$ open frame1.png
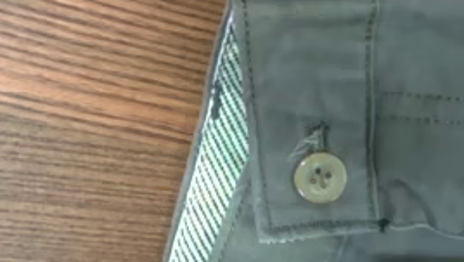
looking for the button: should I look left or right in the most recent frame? right
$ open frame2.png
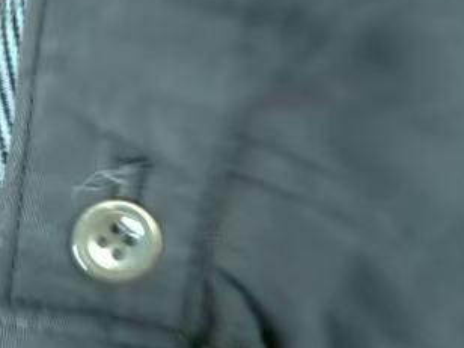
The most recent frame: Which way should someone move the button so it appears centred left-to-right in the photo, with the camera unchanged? right
